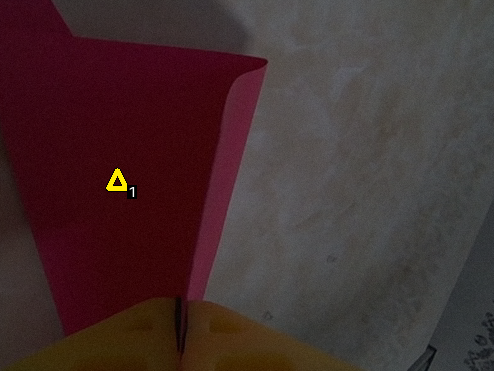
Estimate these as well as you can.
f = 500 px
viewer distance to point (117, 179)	10.4 centimeters
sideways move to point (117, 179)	1.4 centimeters left
